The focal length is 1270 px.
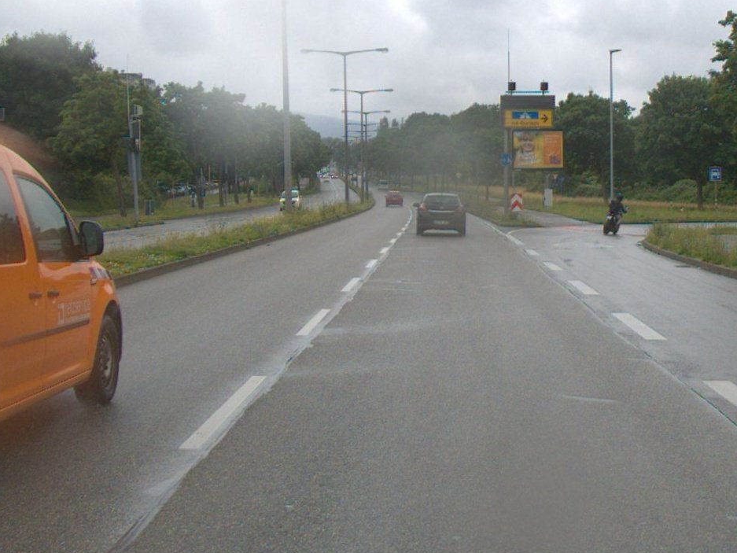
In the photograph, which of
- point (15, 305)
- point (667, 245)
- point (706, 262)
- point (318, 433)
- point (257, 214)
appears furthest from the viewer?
point (257, 214)

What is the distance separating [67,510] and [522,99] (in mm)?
51541

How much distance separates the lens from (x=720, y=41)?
60448mm

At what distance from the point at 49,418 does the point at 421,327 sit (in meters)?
6.32

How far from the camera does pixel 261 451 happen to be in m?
7.48

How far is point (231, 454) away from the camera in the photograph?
7.33 m

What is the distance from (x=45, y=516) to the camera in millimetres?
6141

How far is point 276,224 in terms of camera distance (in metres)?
39.6

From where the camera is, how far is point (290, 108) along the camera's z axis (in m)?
48.1

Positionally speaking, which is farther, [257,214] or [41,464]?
[257,214]

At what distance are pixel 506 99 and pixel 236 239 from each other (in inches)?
1114

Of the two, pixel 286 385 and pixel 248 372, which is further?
pixel 248 372

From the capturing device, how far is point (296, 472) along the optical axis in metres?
6.84

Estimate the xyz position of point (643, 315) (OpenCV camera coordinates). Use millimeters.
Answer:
(3366, 452, 15358)

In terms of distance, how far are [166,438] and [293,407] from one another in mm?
1268

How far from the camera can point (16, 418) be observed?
856 cm

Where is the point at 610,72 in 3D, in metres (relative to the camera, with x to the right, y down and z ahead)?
(12.90, -10.36, 66.60)

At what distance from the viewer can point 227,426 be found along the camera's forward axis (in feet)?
26.6

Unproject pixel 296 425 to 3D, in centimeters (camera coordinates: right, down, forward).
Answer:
(-44, 89, 810)

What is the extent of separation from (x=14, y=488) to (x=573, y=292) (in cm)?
1289

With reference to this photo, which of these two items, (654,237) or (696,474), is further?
(654,237)

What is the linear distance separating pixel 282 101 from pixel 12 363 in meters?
41.2

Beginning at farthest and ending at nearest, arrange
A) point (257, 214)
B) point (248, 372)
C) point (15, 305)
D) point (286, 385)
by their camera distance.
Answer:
1. point (257, 214)
2. point (248, 372)
3. point (286, 385)
4. point (15, 305)
